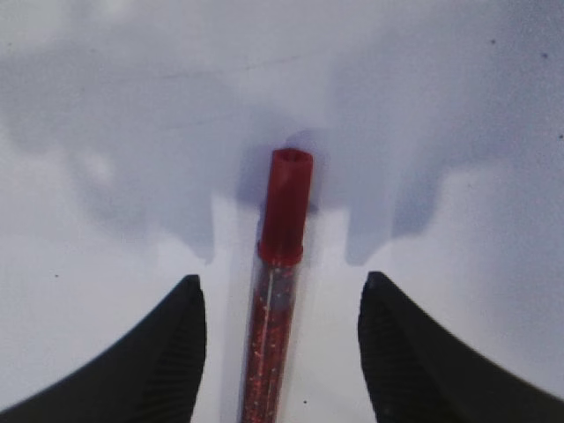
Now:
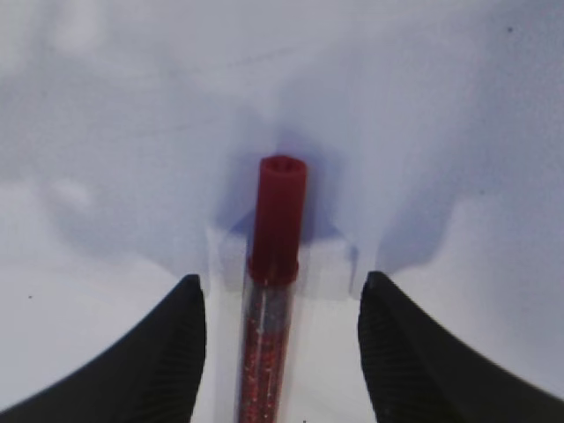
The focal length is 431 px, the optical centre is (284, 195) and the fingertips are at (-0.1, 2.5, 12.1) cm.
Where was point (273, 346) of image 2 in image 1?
[279, 323]
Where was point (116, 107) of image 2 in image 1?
[141, 102]
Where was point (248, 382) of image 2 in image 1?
[255, 357]
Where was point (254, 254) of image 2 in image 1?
[263, 237]
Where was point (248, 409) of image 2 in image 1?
[254, 383]
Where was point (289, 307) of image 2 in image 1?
[294, 284]
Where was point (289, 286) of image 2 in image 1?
[295, 267]
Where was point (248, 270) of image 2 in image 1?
[257, 251]
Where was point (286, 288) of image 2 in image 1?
[292, 268]
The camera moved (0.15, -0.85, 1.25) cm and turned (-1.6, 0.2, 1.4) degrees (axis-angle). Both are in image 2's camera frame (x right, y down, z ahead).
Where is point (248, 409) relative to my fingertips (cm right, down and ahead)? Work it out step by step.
Same point in image 1: (254, 383)
Lens distortion: small
Without the rotation = (254, 383) rotated by (1.6, -0.2, -1.4) degrees = (257, 370)
Parallax in y = 370 − 409 = -39 px
Pixels from centre = 370 − 195 = 175 px
Depth = (focal length × move down − pixels from centre × move ahead) ÷ parallax = (431 × (-0.85) − 175 × 1.25) ÷ (-39) = (-366.35 − 218.75) ÷ (-39) = -585.1 ÷ (-39) = 15.0 cm
Right of the camera = (x − centre x) × depth ÷ focal length = (248 − 284) × 15.0 ÷ 431 = -1.3 cm
Down from the camera = (y − centre y) × depth ÷ focal length = (409 − 195) × 15.0 ÷ 431 = 7.4 cm
From the fingertips = (right, down, depth) − fingertips = (-1.3, 7.4, 15.0) − (-0.1, 2.5, 12.1) = (-1.2, 4.9, 2.9) cm
Would closing now pinch that exact spot? no
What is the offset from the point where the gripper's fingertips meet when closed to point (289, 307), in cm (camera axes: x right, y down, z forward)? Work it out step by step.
Same point in image 1: (294, 284)
Lens distortion: small
Without the rotation = (294, 284) rotated by (1.6, -0.2, -1.4) degrees = (294, 271)
Parallax in y = 271 − 307 = -36 px
Pixels from centre = 271 − 195 = 76 px
Depth = (focal length × move down − pixels from centre × move ahead) ÷ parallax = (431 × (-0.85) − 76 × 1.25) ÷ (-36) = (-366.35 − 95) ÷ (-36) = -461.35 ÷ (-36) = 12.8 cm
Right of the camera = (x − centre x) × depth ÷ focal length = (289 − 284) × 12.8 ÷ 431 = 0.1 cm
Down from the camera = (y − centre y) × depth ÷ focal length = (307 − 195) × 12.8 ÷ 431 = 3.3 cm
From the fingertips = (right, down, depth) − fingertips = (0.1, 3.3, 12.8) − (-0.1, 2.5, 12.1) = (0.2, 0.8, 0.7) cm
Would closing now pinch that exact spot? yes
